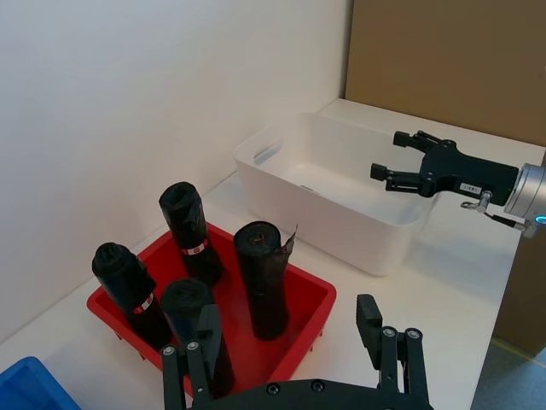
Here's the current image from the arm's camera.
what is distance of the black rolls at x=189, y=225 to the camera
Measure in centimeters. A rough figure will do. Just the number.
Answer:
38
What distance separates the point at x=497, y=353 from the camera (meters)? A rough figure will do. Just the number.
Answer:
1.05
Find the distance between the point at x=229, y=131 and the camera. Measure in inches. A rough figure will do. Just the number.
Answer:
25
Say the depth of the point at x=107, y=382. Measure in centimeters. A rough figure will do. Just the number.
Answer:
39
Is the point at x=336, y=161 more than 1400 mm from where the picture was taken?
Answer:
no
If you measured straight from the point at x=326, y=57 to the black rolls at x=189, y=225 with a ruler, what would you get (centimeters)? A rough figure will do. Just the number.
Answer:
63
